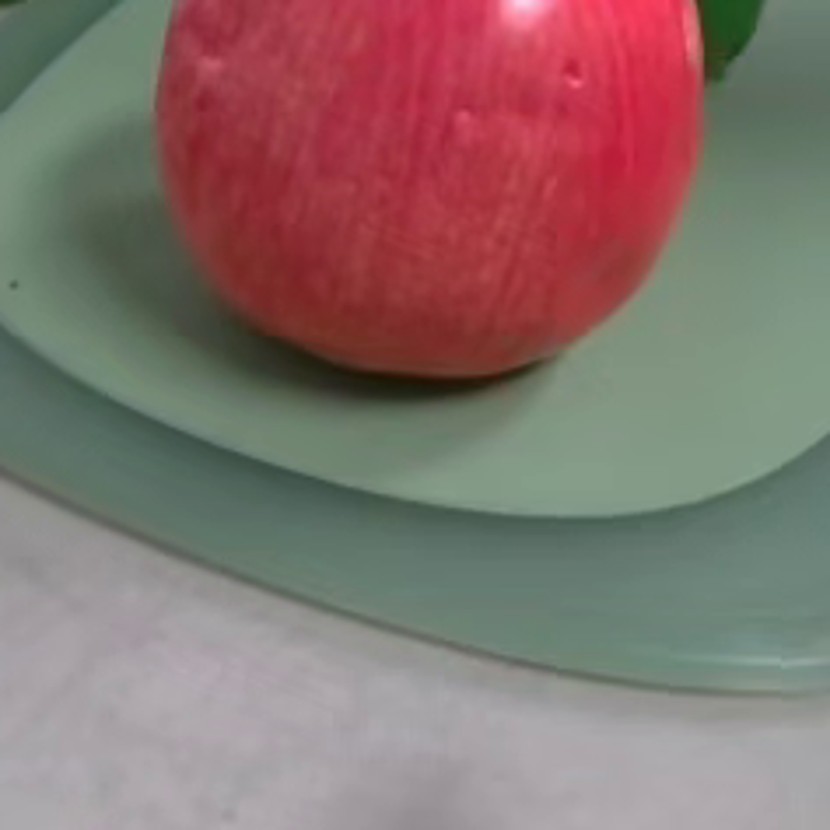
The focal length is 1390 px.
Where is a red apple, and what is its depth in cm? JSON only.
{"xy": [429, 103], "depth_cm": 16.5}
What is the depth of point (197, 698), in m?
0.165
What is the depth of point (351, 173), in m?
0.169
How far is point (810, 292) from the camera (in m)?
0.234
